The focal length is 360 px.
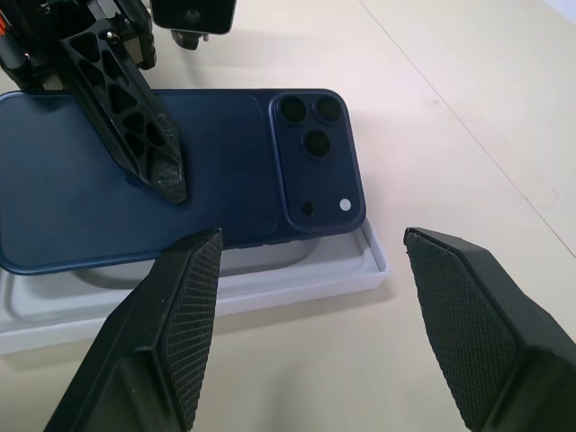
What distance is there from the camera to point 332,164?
0.549ft

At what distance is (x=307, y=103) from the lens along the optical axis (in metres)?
0.169

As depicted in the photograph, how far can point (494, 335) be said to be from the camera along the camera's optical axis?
6.2 cm

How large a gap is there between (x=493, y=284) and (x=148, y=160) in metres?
0.118

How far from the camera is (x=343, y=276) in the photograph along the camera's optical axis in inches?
6.76

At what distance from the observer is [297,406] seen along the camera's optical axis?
135mm

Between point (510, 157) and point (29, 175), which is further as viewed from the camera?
point (510, 157)

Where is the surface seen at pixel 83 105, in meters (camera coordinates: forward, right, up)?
(0.130, -0.074, 0.041)

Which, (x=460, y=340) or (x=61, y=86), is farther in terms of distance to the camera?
(x=61, y=86)

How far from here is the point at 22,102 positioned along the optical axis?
134 mm

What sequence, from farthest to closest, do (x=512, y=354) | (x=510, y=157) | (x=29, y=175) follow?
(x=510, y=157)
(x=29, y=175)
(x=512, y=354)

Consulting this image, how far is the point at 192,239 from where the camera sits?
8.8 cm

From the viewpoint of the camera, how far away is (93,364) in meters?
0.056

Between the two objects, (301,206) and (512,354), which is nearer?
(512,354)

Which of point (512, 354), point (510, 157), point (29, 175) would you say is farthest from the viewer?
point (510, 157)

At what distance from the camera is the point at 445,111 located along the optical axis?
29.2 cm

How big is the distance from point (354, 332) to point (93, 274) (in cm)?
11.3

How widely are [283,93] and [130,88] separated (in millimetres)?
67

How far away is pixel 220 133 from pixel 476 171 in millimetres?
193

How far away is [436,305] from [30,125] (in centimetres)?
15.1

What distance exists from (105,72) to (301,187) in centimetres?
9.0

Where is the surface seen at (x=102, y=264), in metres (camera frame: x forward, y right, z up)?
(0.128, -0.066, -0.017)

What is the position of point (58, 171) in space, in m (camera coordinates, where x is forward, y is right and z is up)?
(0.130, -0.083, 0.016)
